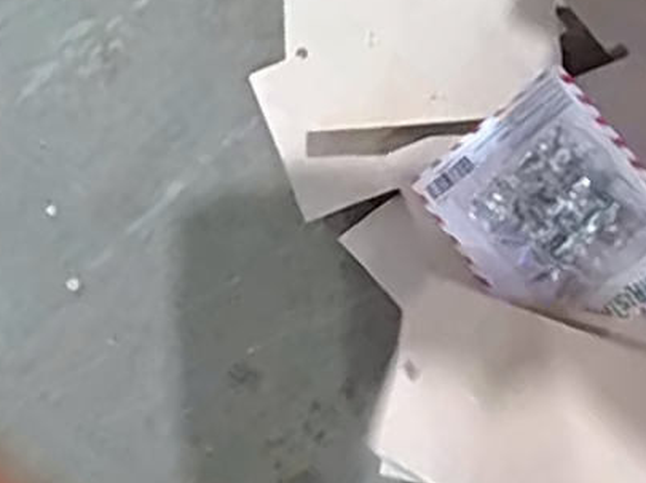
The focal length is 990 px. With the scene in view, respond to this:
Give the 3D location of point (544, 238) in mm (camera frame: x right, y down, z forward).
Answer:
(92, -1, 417)

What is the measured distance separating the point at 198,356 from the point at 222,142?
0.106 m

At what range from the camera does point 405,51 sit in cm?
47.1

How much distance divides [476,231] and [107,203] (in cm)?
17.5

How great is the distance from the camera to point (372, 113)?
46.8 cm

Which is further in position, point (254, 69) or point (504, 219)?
point (254, 69)

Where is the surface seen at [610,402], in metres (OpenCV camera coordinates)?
(0.107, 0.061, 0.376)

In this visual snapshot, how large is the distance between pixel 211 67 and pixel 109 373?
0.528ft

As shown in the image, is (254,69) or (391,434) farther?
(254,69)

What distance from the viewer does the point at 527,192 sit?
425 millimetres

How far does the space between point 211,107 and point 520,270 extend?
17.4 cm

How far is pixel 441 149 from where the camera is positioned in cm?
45.9

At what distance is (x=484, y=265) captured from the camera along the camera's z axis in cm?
43.1

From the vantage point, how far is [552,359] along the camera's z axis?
0.390 m

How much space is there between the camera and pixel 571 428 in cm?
38.0

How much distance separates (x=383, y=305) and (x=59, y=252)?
0.155 m

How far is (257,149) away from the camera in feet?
1.592

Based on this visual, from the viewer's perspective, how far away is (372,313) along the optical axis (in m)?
0.468

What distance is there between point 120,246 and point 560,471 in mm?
224

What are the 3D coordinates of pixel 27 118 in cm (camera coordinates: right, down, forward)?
(-14.5, -6.0, 48.1)

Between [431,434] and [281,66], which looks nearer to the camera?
[431,434]
